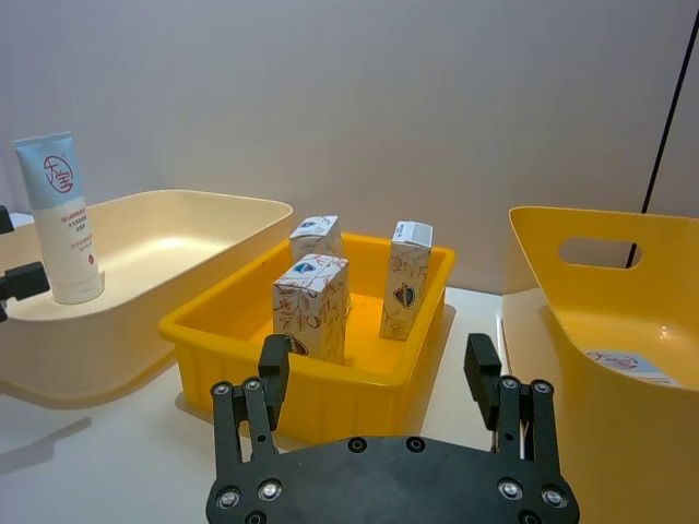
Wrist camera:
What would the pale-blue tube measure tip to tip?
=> Probably 17.5cm.
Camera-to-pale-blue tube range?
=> 42.7cm, roughly.
